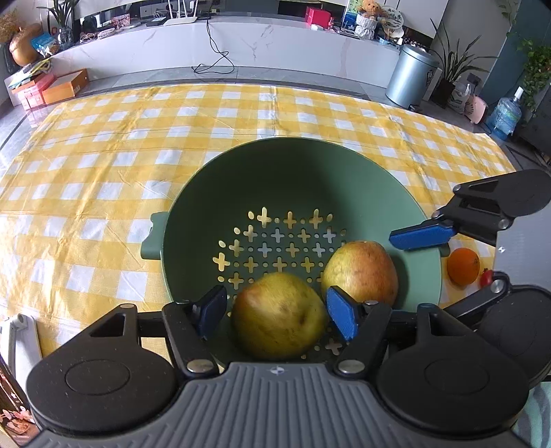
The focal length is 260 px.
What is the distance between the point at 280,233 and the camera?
25.6 cm

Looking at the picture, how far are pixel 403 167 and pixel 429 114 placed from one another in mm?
1545

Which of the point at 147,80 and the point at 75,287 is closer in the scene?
the point at 75,287

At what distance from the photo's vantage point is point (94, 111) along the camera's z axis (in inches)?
13.75

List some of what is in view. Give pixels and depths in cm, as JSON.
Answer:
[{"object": "red pear", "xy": [361, 270], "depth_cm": 17.3}, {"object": "cloth", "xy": [103, 172], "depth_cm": 27.3}, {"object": "colander", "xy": [344, 172], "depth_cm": 22.9}, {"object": "small red fruit", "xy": [486, 276], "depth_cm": 24.2}, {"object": "yellow pear", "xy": [280, 314], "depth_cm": 13.8}]

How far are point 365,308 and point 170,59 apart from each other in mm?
1733

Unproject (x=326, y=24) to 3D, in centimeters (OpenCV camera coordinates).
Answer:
(32.1, -131.3, 123.1)

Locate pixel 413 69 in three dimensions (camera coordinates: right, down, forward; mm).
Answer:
(823, -965, 1158)

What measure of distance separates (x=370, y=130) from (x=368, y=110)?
0.243 ft

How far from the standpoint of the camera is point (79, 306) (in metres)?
0.183

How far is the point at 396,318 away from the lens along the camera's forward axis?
0.295ft

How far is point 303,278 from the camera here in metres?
0.234

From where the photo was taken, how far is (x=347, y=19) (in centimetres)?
125.3

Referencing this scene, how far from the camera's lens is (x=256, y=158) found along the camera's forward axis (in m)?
0.213

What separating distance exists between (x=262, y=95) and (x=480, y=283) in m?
0.446

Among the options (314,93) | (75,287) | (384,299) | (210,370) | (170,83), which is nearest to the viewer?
(210,370)

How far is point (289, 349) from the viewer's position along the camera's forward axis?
5.32 inches

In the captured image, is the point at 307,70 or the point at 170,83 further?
the point at 307,70
